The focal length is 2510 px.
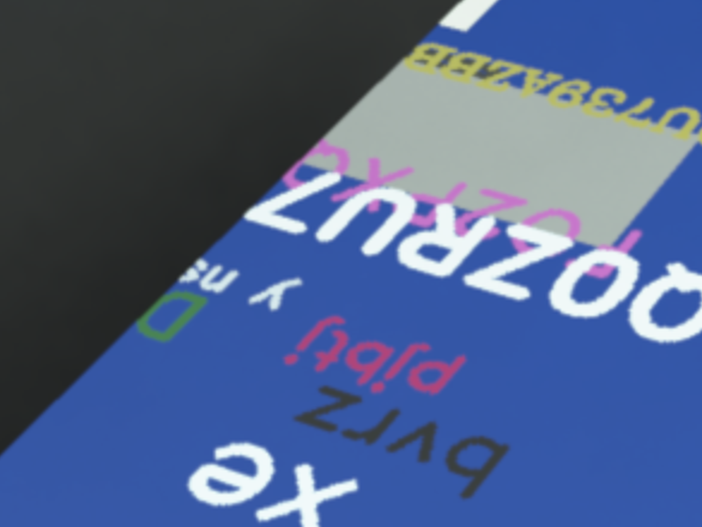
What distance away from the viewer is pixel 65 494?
0.994ft

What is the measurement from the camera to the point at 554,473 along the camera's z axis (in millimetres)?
295

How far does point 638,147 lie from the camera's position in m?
0.343

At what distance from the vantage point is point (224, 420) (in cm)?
31.0

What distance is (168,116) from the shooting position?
40.0cm
